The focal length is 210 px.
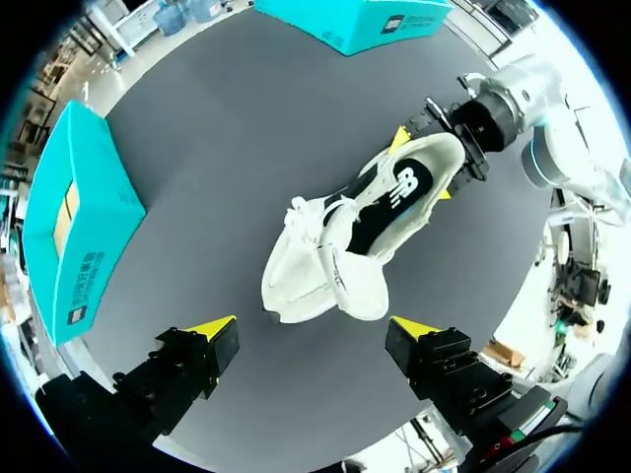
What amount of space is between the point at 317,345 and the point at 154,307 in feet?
0.882

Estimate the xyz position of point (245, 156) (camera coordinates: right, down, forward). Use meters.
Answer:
(-0.093, -0.117, 0.258)

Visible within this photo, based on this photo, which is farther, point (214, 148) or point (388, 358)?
point (388, 358)

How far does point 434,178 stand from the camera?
0.225 m

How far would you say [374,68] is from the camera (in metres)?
0.268

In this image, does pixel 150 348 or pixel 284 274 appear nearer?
pixel 284 274

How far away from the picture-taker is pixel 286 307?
0.699 feet

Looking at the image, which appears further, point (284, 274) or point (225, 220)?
point (225, 220)

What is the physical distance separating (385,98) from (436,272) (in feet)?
0.978

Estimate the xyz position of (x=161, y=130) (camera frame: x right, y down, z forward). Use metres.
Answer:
(-0.255, -0.186, 0.241)

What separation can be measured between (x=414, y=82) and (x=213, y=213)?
16.62 inches

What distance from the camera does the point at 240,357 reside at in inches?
10.54

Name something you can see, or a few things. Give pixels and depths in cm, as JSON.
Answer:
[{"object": "black insole", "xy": [389, 203], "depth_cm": 24.3}]

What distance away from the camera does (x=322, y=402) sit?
0.282 m

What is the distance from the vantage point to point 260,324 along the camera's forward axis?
0.881 ft

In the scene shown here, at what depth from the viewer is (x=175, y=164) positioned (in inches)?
9.74

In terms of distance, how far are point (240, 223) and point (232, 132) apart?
0.135 metres

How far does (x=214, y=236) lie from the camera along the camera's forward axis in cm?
25.9
